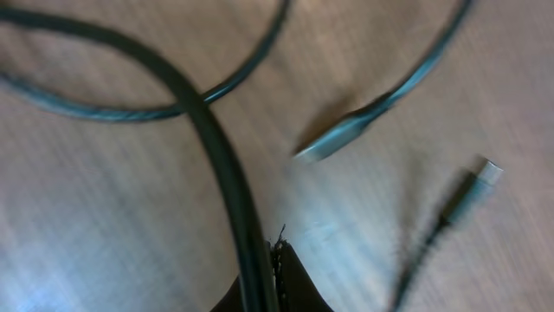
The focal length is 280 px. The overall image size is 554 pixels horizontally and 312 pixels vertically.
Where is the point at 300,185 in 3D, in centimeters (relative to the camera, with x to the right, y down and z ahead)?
(1.0, 1.3, 12.5)

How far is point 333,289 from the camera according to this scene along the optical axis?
0.417 ft

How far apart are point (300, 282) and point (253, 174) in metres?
0.06

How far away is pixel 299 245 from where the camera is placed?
0.12 meters

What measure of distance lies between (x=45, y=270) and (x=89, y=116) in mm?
63

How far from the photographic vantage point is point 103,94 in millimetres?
112

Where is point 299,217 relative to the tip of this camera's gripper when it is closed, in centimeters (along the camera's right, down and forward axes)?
(1.0, -0.7, 2.9)

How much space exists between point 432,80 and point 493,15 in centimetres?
4.8

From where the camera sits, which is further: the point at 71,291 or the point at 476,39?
the point at 476,39

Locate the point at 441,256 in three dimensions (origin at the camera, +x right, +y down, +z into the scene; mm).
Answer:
(80, 48, 136)

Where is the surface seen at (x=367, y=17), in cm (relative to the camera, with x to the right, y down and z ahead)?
(4.1, -6.4, 12.9)

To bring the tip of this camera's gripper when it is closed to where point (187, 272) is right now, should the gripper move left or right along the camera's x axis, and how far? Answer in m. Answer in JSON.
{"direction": "left", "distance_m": 0.037}

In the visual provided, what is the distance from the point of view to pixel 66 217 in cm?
11.0

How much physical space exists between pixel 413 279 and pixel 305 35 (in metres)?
0.12

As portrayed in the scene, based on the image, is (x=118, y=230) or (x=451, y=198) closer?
(x=118, y=230)

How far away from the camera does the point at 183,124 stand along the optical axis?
11.7cm

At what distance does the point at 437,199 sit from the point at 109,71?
15.7 cm

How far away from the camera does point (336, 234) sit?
0.13 m

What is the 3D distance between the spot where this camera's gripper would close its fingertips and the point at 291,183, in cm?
3.7

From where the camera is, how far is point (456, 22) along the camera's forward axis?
0.14m

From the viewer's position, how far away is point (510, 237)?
0.465ft

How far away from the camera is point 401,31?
0.432ft

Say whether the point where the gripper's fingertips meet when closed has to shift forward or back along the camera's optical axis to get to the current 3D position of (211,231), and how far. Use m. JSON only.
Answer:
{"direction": "forward", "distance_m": 0.024}

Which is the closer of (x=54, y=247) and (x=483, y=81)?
(x=54, y=247)

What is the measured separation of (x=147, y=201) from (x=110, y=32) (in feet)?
0.23
